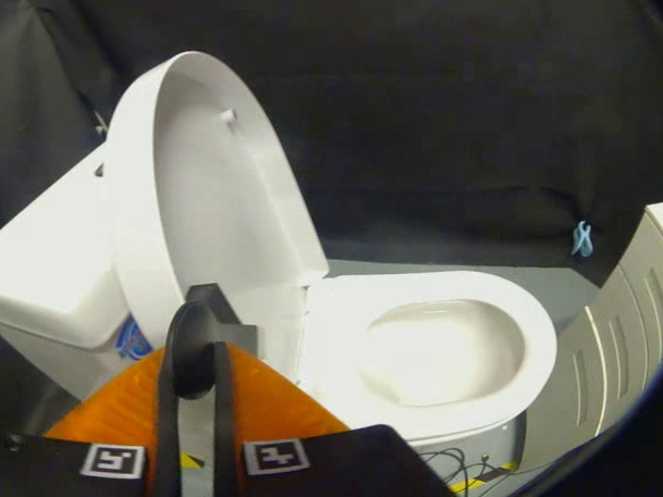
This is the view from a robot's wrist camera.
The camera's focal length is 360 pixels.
Q1. In the actual world, the white tank near column 45, row 269 is how far from the seat near column 437, row 345? (Unit: millimetres)
A1. Approximately 617 millimetres

Q2. For this image, determine the depth of the white tank near column 45, row 269. (Unit: millimetres)
A2. Approximately 150 millimetres

Q3. Relative to the camera, is the seat near column 437, row 345 farther off than the spot at pixel column 143, row 410? True or false?
A3. True

Q4. The spot at pixel column 105, row 280 or the spot at pixel column 352, row 115: which one is nearer the camera?
A4. The spot at pixel column 105, row 280

Q5. What's the z-distance of the spot at pixel column 109, row 455 from the camera? (Unit: millimetres)
A5. Approximately 59 millimetres

